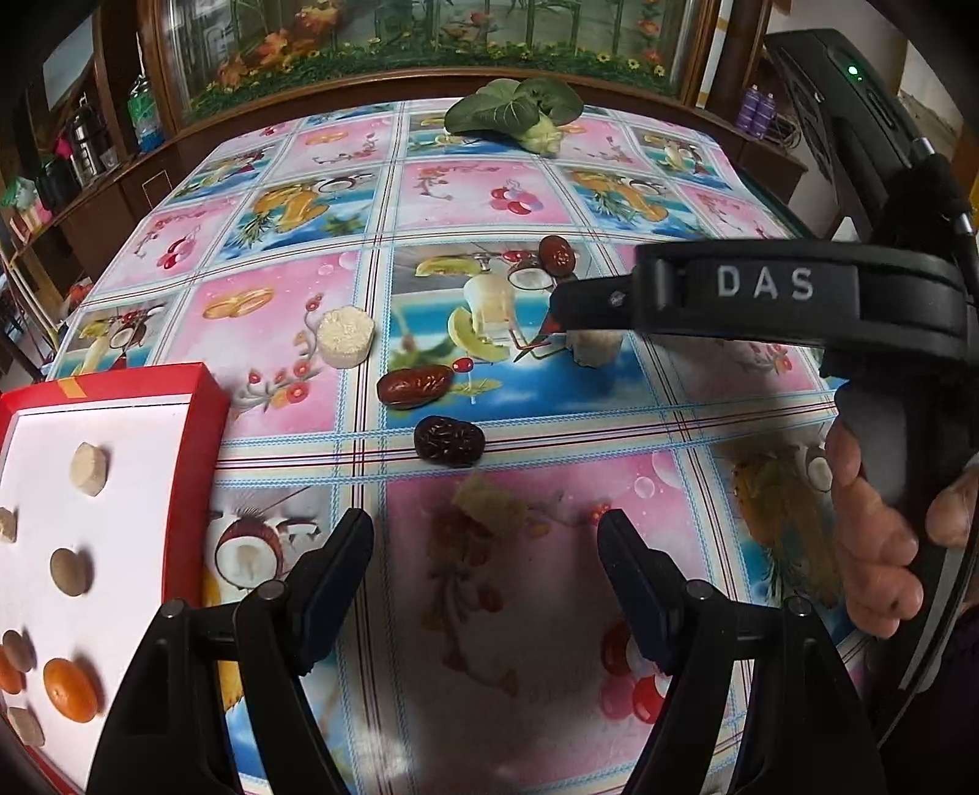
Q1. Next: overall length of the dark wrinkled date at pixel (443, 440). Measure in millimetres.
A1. 26 mm.

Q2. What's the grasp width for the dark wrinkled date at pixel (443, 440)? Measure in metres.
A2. 0.017 m.

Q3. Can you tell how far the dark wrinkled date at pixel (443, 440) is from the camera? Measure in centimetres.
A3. 13.7 cm.

